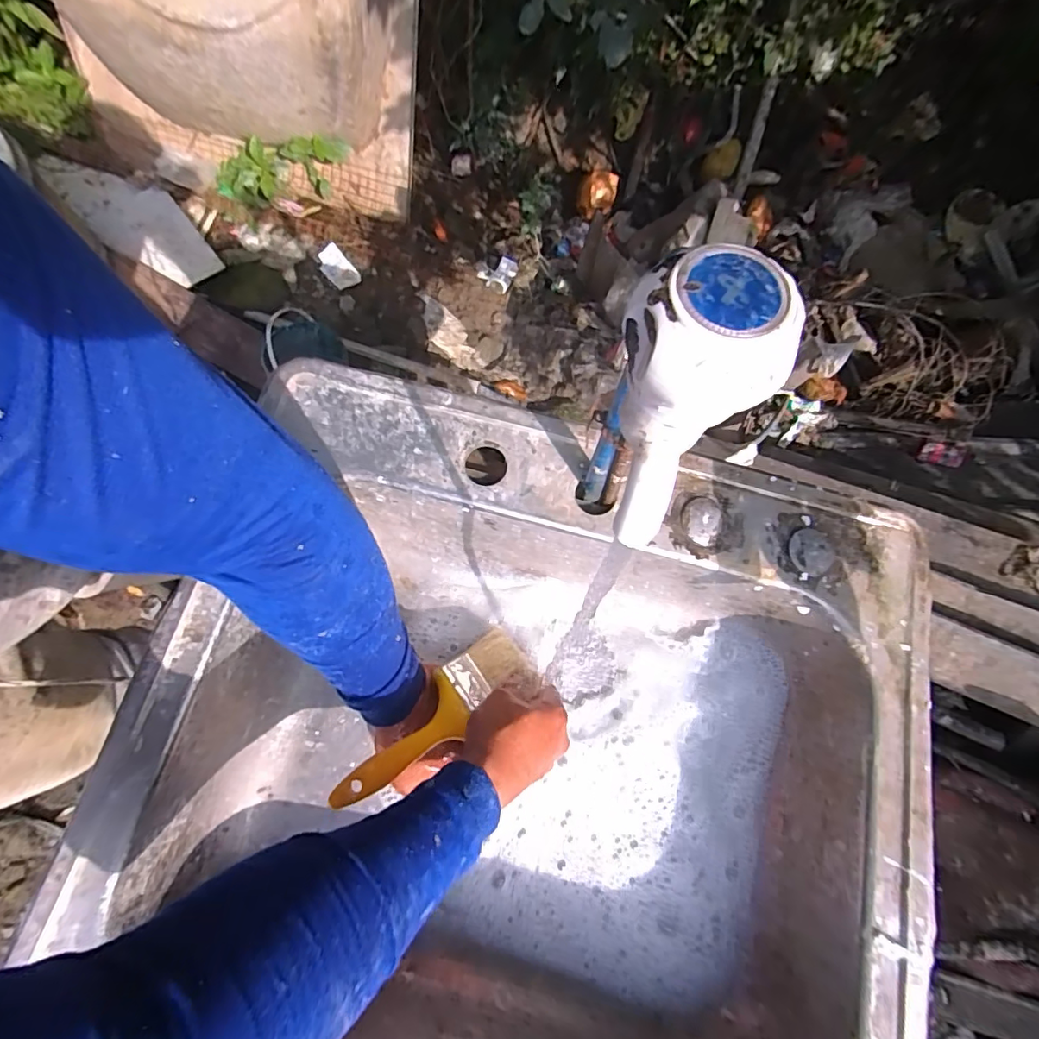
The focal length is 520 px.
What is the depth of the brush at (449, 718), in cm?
46.8
